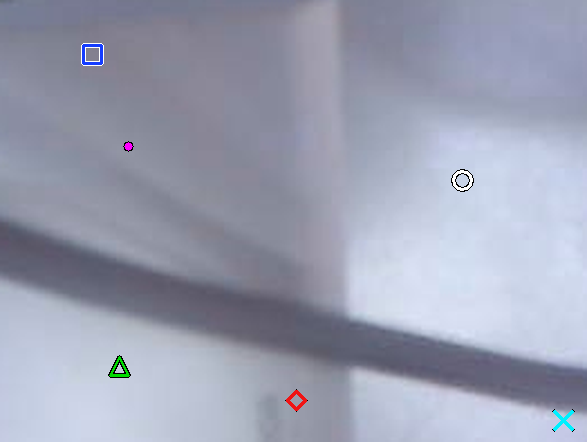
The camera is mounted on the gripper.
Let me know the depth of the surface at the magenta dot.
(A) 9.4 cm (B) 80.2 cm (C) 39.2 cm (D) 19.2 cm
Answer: A
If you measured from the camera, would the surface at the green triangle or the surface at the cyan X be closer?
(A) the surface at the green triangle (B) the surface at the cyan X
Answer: A
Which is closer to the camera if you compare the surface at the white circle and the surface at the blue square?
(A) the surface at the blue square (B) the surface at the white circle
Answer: A
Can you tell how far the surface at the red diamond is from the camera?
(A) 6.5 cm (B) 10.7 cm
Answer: B
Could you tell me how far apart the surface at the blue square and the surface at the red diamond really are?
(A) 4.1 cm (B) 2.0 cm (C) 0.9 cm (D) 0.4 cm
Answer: A
